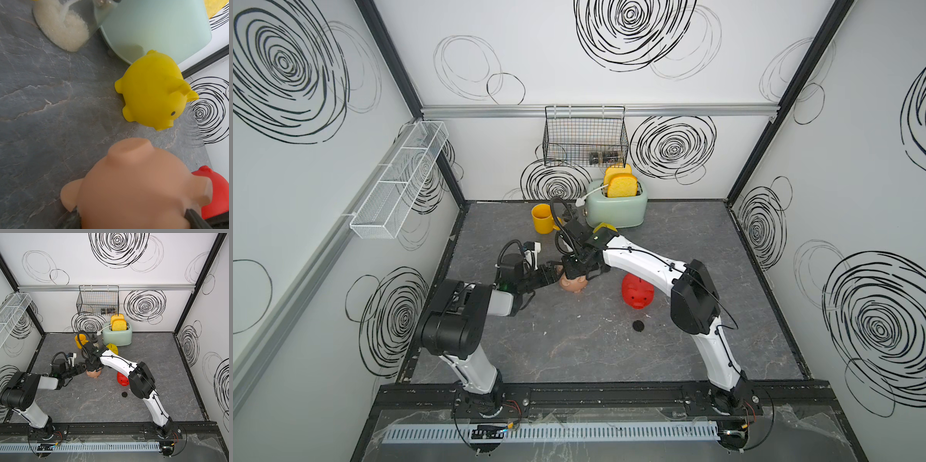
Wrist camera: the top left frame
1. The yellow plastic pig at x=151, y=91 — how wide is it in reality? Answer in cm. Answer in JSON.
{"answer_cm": 10.8}
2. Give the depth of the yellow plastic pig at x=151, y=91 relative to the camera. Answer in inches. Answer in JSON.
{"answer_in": 8.6}
